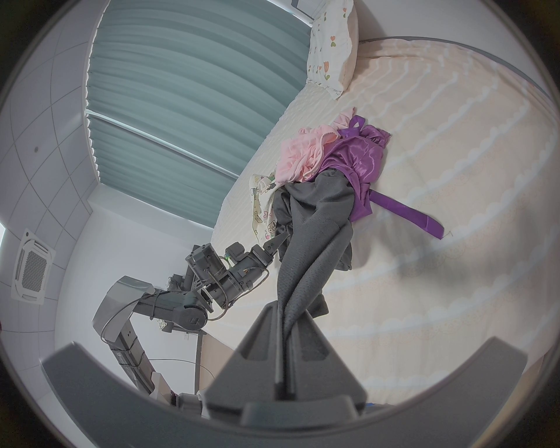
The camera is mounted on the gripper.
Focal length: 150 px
(1) the depth at pixel column 389, row 292? Roughly is fine. Write numbers in words.
Solution: Six inches.
(2) how far away is pixel column 315, row 87 from the camera in this shot
Roughly is fine. Write numbers in words.
Solution: Twenty-six inches.
(3) Please report the distance between the lens and pixel column 287, row 135. Roughly is fine. Write numbers in words.
Solution: Twenty-nine inches.
(4) Quick one: depth of pixel column 216, row 192? Roughly is fine. Write numbers in words.
Solution: Eighty-eight inches.
